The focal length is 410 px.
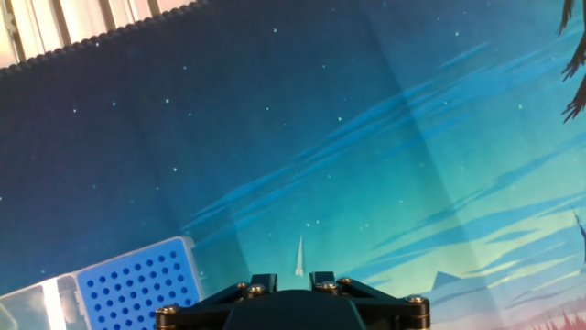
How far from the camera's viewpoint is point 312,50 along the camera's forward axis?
363 mm

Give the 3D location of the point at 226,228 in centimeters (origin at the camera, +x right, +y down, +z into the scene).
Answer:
(-5.8, 4.8, 34.5)

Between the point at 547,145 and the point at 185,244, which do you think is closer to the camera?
the point at 185,244

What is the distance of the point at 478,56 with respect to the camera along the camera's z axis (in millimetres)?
369

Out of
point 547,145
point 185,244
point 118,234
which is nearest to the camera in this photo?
point 185,244

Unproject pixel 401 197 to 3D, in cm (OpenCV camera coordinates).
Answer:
(9.0, 2.3, 35.3)

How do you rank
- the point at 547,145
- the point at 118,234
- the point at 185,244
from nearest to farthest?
the point at 185,244
the point at 118,234
the point at 547,145

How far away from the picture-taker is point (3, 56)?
353 millimetres

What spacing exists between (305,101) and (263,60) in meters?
0.05

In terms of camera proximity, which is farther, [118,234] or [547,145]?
[547,145]

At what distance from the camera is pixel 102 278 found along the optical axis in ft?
1.00

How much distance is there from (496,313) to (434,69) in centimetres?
21.5

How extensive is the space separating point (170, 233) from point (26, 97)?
0.17 meters

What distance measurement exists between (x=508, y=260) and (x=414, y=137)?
0.13 meters

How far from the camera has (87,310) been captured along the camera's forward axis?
304 millimetres

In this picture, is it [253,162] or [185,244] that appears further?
[253,162]

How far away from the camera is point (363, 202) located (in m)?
0.35

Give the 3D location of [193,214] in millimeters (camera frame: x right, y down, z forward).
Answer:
(-86, 37, 345)

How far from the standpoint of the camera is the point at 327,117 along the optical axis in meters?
0.36

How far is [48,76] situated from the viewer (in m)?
0.35

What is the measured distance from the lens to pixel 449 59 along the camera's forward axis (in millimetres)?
368

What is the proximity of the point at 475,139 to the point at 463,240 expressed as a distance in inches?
3.45

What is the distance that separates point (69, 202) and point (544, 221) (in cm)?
40.0
